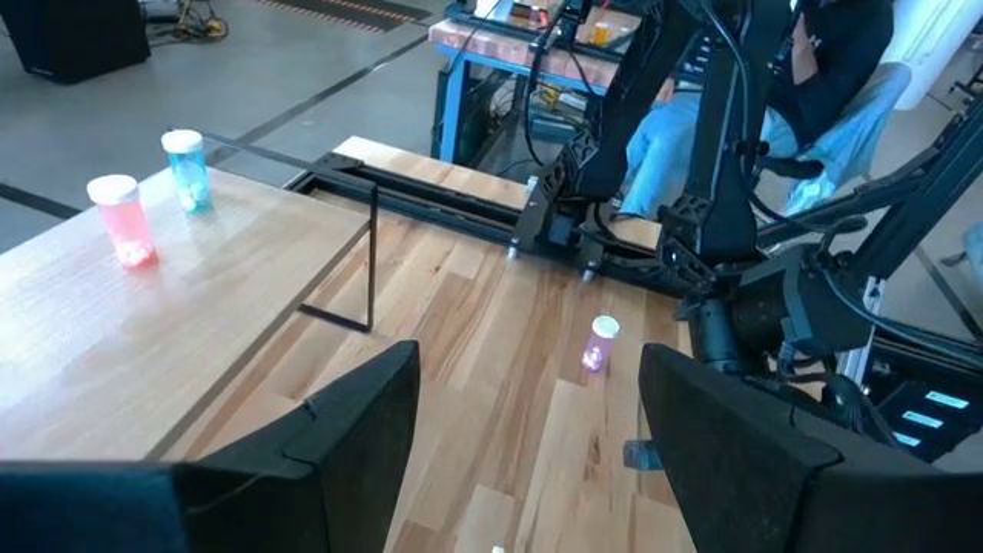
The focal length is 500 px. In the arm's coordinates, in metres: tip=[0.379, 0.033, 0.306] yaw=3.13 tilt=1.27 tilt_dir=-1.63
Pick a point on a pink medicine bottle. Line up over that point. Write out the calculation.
Pink medicine bottle: pixel (114, 191)
Where the gripper would land: below the picture
Gap right in the picture ≈ -0.245 m
Gap up in the picture ≈ 0.213 m
Picture right, in the arm's axes = (cos(yaw), sin(yaw)) = (cos(3.13), sin(3.13)) = (-1.000, 0.012)
Picture up, in the arm's axes = (-sin(yaw), cos(yaw)) = (-0.012, -1.000)
Move = gap right · picture right + gap up · picture up = -0.245 · (-1.000, 0.012) + 0.213 · (-0.012, -1.000) = (0.242, -0.216) m
New position = tip + move = (0.379, 0.033) + (0.242, -0.216) = (0.621, -0.183) m
Distance to move = √(0.242² + (-0.216)²) = 0.324 m
Lined up before moving (within 0.02 m)? 0.324 ≥ 0.02, so no
